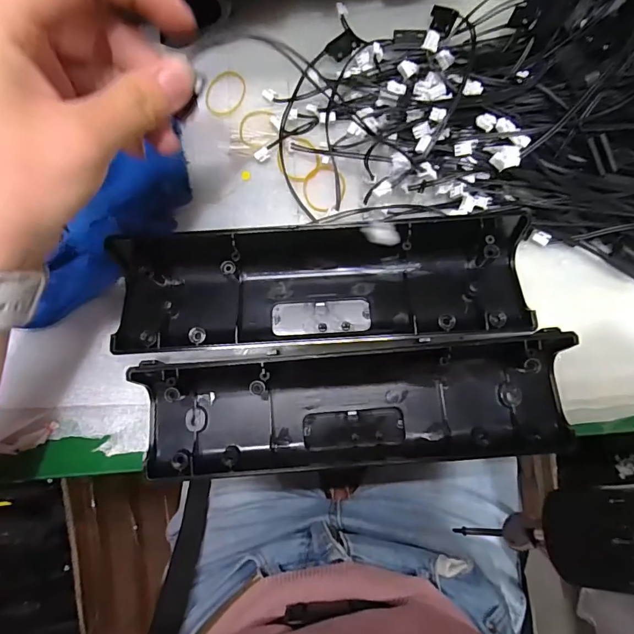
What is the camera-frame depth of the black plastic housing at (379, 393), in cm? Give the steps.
Edges: (151, 425), (557, 390)
Real span parallel to the image plane ≈ 24.3 cm
Span in the image = √((557 − 151)² + (425 − 390)²) = 408 px
Focal length ≈ 440 px
Depth = focal length × real span ÷ span in the image = 440 × 24.3 ÷ 408 = 26.2 cm
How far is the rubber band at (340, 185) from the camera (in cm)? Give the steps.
Edges: (338, 171), (308, 206)
Real span parallel to the image plane ≈ 3.0 cm
Span in the image = √((338 − 308)² + (206 − 171)²) = 46 px
Depth = focal length × real span ÷ span in the image = 440 × 3.0 ÷ 46 = 28.7 cm
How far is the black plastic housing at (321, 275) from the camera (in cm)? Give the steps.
Edges: (124, 293), (516, 272)
Real span parallel to the image plane ≈ 24.2 cm
Span in the image = √((516 − 124)² + (293 − 272)²) = 393 px
Depth = focal length × real span ÷ span in the image = 440 × 24.2 ÷ 393 = 27.1 cm
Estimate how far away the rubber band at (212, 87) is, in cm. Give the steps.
Edges: (226, 70), (226, 117)
Real span parallel to the image plane ≈ 3.2 cm
Span in the image = 117 − 70 = 47 px
Depth = focal length × real span ÷ span in the image = 440 × 3.2 ÷ 47 = 30.0 cm
